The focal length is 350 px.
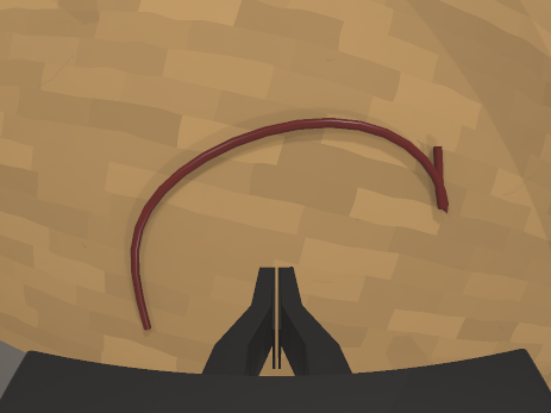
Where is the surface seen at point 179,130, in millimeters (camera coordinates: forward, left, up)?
(234, 66, 52)

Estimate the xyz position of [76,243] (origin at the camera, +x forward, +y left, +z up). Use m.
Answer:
(0.253, 0.160, -0.030)

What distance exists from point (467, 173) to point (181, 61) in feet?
0.73

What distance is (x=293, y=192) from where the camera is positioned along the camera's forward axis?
24.4 centimetres

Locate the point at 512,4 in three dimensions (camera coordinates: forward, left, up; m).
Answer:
(0.208, -0.190, 0.162)

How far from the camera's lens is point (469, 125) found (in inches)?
9.15

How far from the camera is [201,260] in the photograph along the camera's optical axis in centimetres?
25.6

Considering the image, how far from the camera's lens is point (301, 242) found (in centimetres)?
25.3

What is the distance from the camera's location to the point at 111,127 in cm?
23.2

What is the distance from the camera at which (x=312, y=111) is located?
231 mm

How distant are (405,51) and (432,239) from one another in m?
0.14

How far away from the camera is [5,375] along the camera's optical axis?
1268mm

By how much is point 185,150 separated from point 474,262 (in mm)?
242

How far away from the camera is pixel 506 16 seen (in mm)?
210

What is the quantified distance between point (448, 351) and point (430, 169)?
0.567 ft

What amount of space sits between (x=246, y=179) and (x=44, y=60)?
0.19 m

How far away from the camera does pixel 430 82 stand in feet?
0.74
